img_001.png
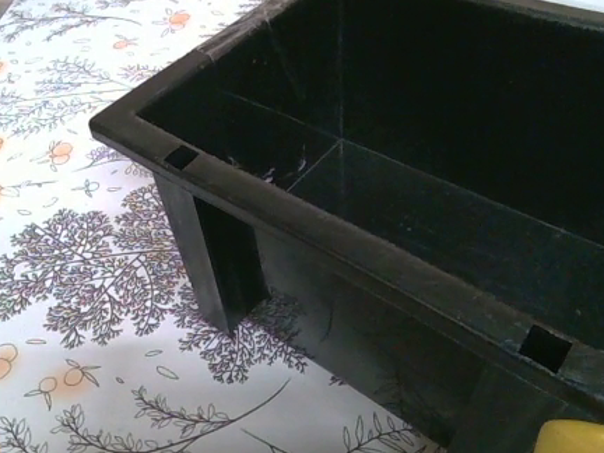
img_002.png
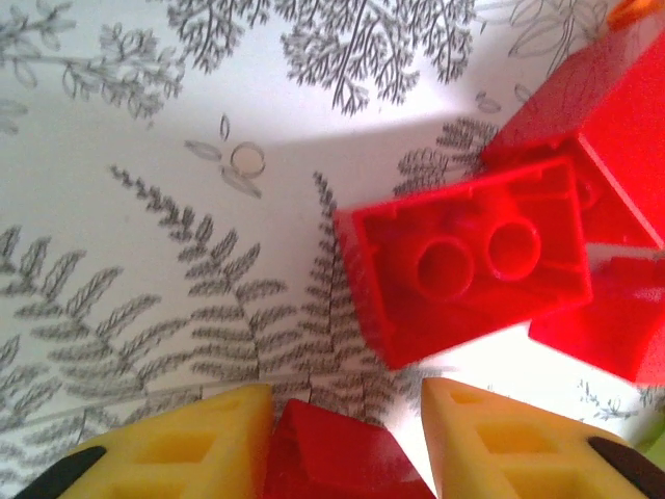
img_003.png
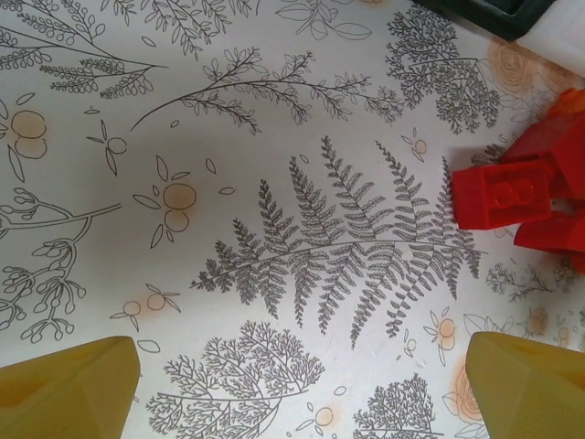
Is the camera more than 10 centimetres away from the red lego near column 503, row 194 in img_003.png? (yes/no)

Yes.

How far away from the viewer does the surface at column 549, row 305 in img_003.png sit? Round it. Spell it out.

Twenty-two centimetres.

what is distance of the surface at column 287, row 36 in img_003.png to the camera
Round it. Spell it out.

Sixteen centimetres.

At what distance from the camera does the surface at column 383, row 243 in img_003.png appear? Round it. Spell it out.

Eighteen centimetres.

